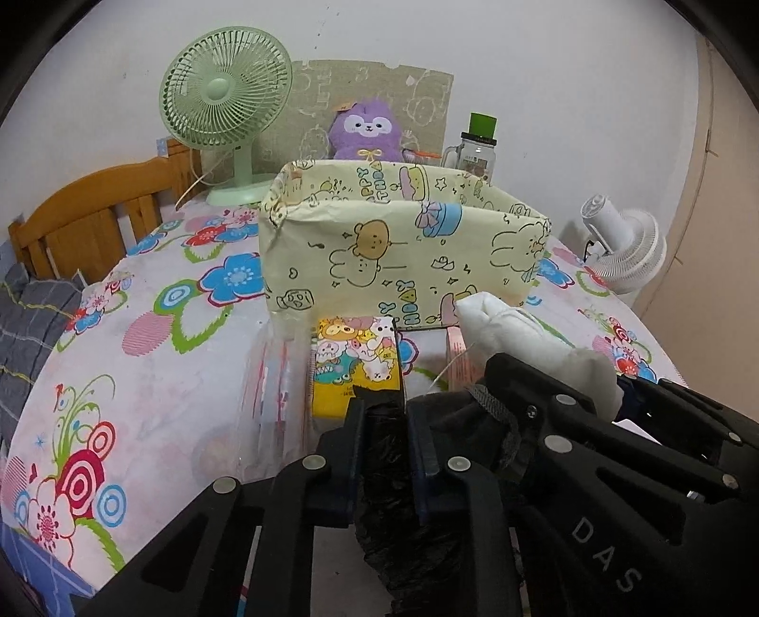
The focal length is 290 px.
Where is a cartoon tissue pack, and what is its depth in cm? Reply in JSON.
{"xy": [354, 366], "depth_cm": 16.0}
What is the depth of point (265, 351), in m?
0.158
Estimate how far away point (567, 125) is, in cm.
51.8
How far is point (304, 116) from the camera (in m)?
0.481
